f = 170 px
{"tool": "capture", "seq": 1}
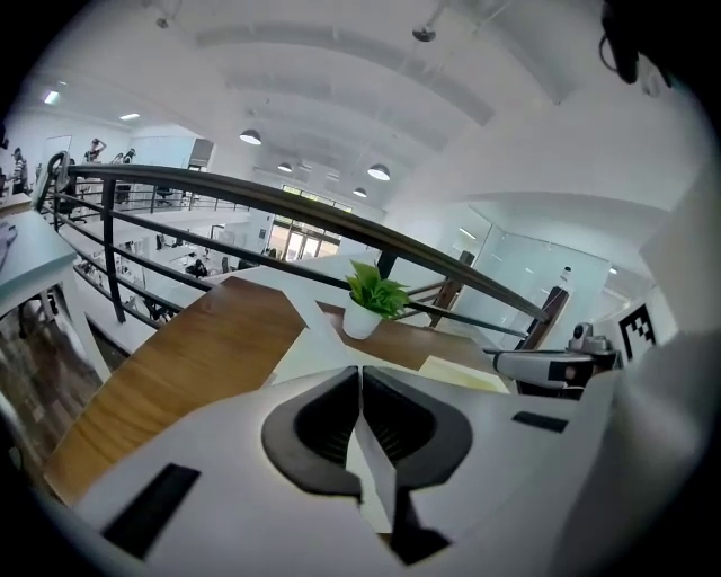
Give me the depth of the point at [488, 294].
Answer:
0.74 meters
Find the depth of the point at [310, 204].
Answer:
0.47 meters
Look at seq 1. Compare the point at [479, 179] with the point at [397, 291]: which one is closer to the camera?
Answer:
The point at [397, 291]
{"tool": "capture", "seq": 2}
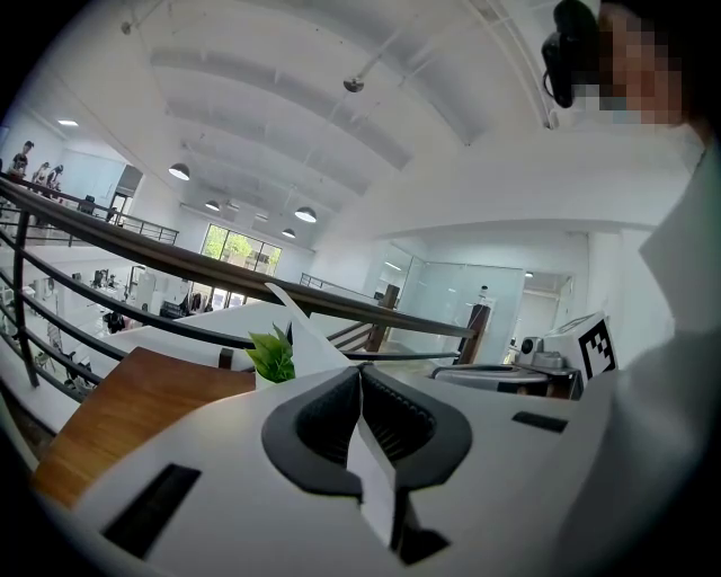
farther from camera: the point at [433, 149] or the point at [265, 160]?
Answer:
The point at [265, 160]
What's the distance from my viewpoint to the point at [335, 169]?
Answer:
3.45 meters
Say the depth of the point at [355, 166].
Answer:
3.25 meters
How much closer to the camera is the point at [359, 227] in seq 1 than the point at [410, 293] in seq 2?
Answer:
3.93 meters
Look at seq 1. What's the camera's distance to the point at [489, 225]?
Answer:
3.32 meters
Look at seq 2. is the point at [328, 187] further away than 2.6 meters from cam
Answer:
Yes
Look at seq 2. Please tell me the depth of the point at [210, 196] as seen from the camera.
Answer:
4.02 meters
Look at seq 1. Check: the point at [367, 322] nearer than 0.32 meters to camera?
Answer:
No
